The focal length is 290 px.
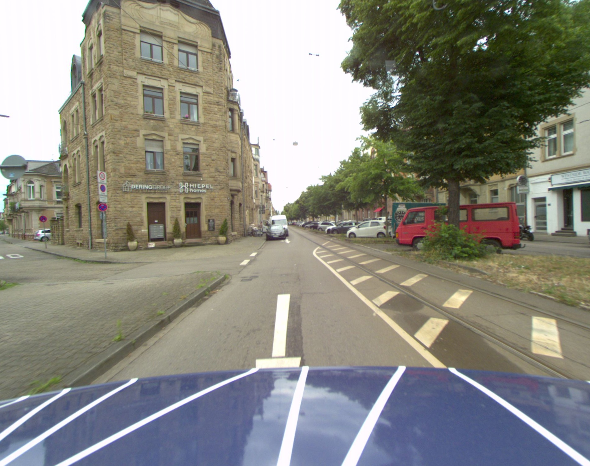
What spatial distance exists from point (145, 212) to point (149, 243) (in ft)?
6.70

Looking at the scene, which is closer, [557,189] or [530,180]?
[557,189]

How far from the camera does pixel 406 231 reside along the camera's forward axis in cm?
1190

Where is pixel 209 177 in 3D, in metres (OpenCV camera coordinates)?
(-6.03, -3.98, 20.39)

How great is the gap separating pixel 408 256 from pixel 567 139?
16.5 m

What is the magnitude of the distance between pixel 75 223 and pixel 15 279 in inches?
607

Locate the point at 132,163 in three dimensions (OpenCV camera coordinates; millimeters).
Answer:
(-10149, -4327, 18126)

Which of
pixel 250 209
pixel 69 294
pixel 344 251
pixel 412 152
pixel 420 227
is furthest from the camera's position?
pixel 250 209

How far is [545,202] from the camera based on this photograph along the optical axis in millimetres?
19152

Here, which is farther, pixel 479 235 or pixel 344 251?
pixel 344 251

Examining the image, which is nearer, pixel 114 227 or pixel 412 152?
pixel 412 152

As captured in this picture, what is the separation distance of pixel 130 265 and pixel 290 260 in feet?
24.9

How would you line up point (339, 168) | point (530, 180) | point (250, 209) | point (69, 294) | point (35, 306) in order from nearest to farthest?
point (35, 306)
point (69, 294)
point (530, 180)
point (339, 168)
point (250, 209)

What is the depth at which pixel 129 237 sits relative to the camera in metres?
17.7

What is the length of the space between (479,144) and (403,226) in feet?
13.9

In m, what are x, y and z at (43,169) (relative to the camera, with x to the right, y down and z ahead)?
(-36.15, -9.20, 42.21)

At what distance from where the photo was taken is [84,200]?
21429mm

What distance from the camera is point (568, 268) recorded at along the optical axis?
739 cm

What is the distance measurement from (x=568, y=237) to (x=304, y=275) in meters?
18.7

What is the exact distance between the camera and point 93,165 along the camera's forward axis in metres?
20.1

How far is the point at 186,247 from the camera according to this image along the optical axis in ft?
64.2

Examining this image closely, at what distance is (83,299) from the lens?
6602 millimetres

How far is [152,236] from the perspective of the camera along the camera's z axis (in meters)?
19.1
